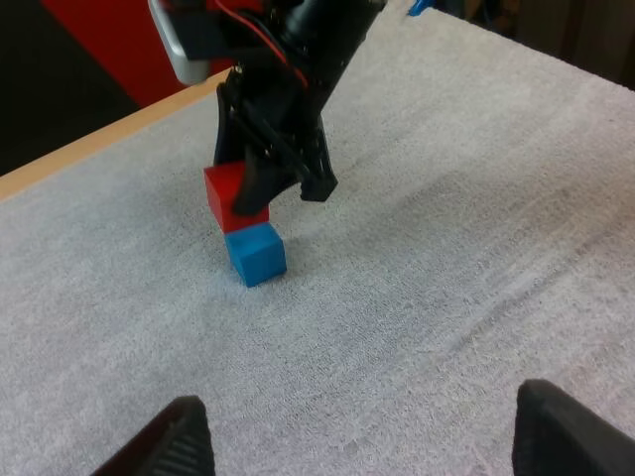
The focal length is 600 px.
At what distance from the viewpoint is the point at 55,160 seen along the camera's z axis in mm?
647

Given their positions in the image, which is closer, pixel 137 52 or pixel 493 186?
pixel 493 186

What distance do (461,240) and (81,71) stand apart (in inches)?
26.53

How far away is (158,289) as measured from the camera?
0.515 metres

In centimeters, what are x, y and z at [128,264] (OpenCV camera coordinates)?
(-17.8, 1.4, 53.7)

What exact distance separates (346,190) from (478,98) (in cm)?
20.3

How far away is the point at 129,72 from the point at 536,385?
98.6 centimetres

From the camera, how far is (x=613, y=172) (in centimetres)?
57.1

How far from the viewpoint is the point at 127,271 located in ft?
1.743

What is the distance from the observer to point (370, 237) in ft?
1.757

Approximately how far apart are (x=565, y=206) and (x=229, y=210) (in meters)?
0.301

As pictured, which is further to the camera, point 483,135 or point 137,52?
point 137,52

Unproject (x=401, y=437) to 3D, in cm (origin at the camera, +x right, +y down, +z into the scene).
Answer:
(4.8, 12.7, 40.8)

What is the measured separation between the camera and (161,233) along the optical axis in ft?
1.839

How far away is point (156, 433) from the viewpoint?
0.084 metres

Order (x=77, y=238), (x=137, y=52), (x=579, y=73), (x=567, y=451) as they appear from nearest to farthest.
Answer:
(x=567, y=451)
(x=77, y=238)
(x=579, y=73)
(x=137, y=52)

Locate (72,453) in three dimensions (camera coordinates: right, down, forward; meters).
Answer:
(-0.177, 0.141, 0.420)

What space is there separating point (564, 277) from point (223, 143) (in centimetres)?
28.8

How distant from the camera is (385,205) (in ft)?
1.845

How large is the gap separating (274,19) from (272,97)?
0.151ft

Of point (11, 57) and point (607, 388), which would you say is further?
point (11, 57)

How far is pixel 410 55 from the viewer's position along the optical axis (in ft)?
2.417

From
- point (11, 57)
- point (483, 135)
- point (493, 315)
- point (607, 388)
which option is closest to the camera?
point (607, 388)
